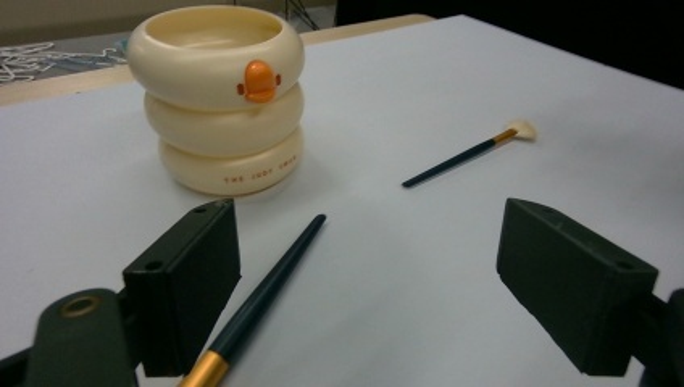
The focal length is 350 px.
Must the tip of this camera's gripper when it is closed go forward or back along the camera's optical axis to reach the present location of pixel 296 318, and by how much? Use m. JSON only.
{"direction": "forward", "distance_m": 0.066}

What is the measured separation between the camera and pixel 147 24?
205 millimetres

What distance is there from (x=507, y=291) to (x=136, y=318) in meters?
0.196

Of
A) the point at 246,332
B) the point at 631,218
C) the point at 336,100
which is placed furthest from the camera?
the point at 336,100

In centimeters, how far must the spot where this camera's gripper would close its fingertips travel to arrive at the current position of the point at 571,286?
5.7

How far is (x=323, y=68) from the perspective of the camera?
415mm

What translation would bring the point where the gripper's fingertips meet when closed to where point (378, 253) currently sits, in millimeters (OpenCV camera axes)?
(13, 30, 102)

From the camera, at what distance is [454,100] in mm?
381

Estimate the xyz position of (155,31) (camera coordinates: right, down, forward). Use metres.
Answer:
(-0.114, -0.100, 0.213)

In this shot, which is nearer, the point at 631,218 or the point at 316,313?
the point at 316,313

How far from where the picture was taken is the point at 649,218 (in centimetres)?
26.2

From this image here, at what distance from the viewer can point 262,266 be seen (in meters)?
0.201

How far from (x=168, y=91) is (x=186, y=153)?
4.6 centimetres

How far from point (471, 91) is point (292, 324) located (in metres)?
0.340

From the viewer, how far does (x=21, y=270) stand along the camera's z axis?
0.185 m

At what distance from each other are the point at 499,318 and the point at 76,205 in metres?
0.264

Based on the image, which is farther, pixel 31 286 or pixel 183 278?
pixel 31 286

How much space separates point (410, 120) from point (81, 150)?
27.9 cm

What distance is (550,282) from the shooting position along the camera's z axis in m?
0.080

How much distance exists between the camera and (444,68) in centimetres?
44.5

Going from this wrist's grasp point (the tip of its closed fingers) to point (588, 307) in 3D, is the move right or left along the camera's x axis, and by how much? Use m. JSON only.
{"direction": "right", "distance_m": 0.040}

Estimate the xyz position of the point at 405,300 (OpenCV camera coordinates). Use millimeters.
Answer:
(35, 59, 193)

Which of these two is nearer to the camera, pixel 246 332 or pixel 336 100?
pixel 246 332

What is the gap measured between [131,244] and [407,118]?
10.05 inches

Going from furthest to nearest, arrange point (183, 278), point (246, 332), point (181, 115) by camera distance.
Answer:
point (181, 115), point (246, 332), point (183, 278)

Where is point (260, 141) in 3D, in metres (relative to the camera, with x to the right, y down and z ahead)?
(-0.050, -0.032, 0.214)

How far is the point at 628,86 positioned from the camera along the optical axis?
442 mm
